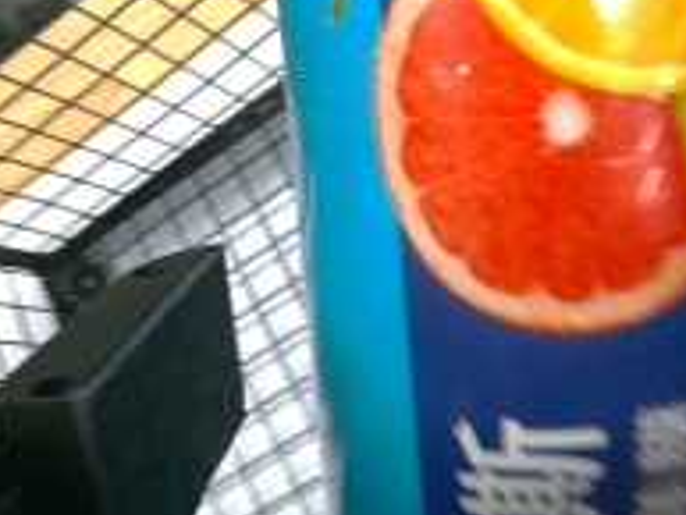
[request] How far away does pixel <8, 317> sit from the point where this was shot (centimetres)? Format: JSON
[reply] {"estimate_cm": 27.5}
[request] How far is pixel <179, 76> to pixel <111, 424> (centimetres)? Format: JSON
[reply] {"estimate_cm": 20.8}
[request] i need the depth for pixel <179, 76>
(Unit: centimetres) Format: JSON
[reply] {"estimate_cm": 26.8}
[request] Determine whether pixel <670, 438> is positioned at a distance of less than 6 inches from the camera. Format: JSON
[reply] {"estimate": true}
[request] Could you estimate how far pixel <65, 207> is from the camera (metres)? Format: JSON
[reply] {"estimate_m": 0.276}
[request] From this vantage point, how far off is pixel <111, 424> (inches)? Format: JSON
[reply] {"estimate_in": 3.0}
